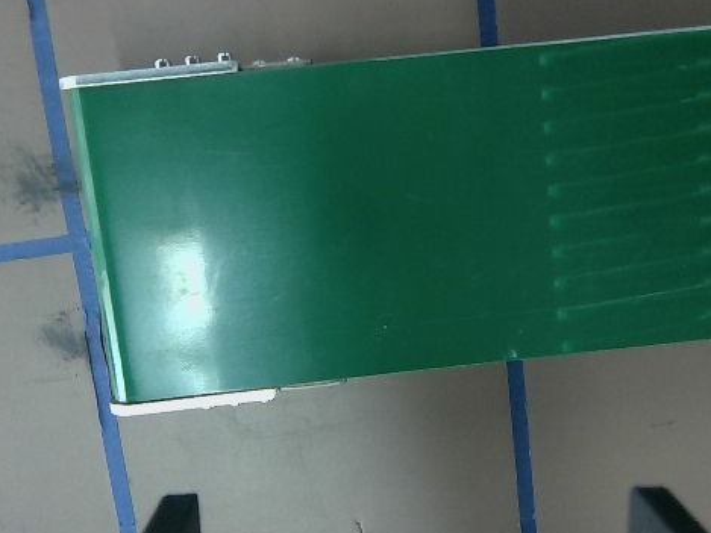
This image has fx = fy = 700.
How far away does the point at [20, 197] sit from the point where this was shot?
1: 391 mm 2: 1563 mm 3: 782 mm 4: 196 mm
1
whats closer to the camera the point at [458, 515] or the point at [444, 212]
1: the point at [458, 515] 2: the point at [444, 212]
2
Tell me how far it is between the point at [458, 515] and the point at [444, 212].
1: 443 mm 2: 205 mm
2
